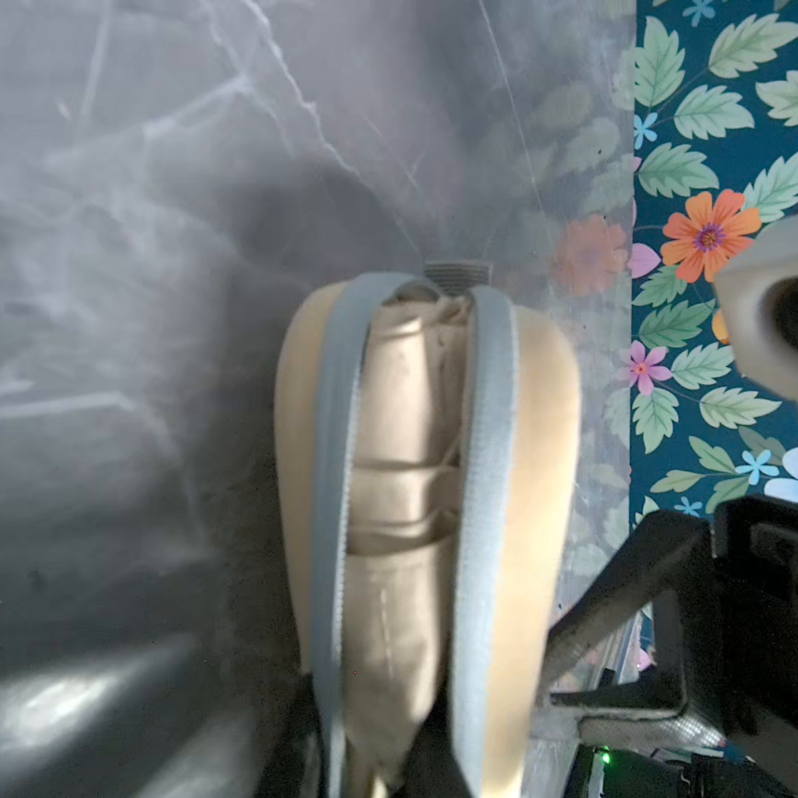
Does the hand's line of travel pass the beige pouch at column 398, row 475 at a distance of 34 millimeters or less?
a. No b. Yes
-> a
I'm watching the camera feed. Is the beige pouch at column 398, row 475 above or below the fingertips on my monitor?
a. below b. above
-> b
